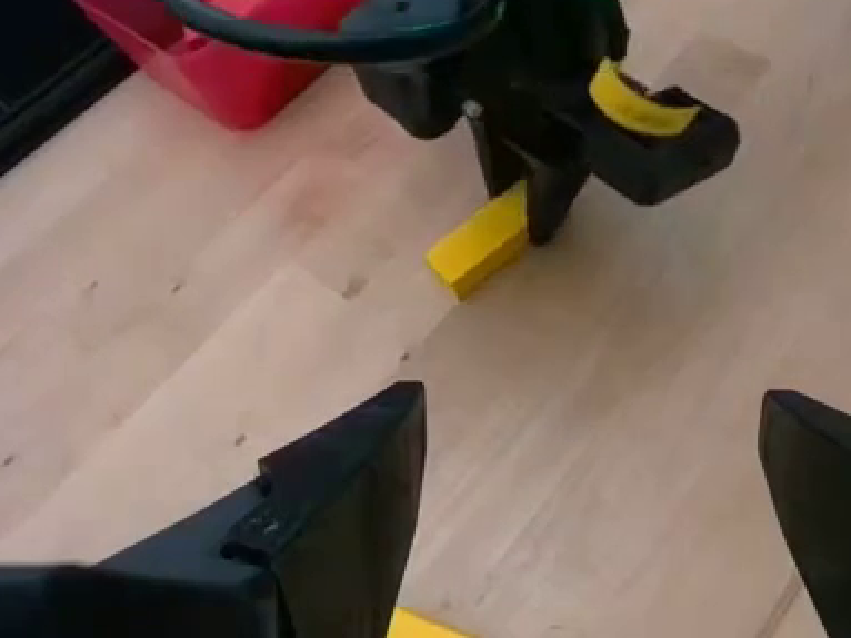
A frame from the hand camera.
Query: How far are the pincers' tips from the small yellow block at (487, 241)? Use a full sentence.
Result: The small yellow block at (487, 241) is located 24.5 centimetres from the end effector's fingertips.
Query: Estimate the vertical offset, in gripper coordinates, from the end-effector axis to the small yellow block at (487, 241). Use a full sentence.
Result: The up/down move of the end effector in its own frame that lines it up with the small yellow block at (487, 241) is 3.5 centimetres down.
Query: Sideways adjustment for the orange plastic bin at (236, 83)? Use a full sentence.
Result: The lateral move that lines the hand up with the orange plastic bin at (236, 83) is 17.4 centimetres left.
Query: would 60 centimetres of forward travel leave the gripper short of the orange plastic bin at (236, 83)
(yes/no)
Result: No.
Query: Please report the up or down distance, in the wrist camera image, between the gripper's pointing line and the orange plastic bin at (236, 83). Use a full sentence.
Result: Measured in the wrist cam image, the orange plastic bin at (236, 83)'s vertical distance from the end effector's aim line is 3.4 centimetres up.
